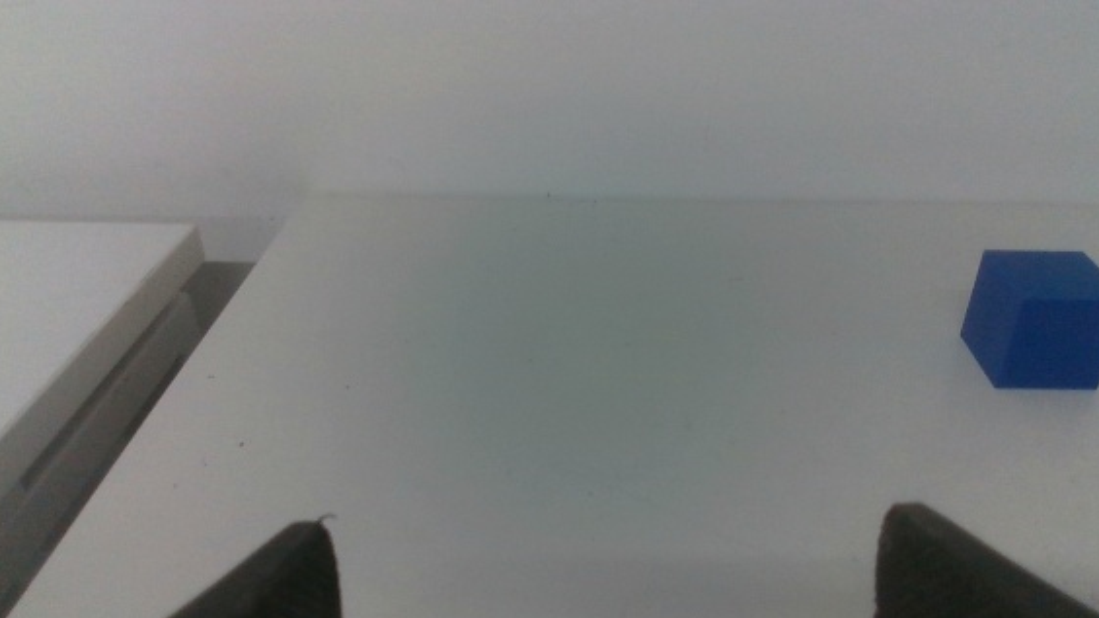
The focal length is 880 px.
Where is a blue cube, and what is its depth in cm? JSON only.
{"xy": [1049, 305], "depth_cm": 40.0}
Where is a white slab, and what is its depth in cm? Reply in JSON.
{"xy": [606, 402], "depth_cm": 41.4}
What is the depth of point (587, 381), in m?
0.429
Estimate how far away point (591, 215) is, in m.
0.597
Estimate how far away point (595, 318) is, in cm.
48.0
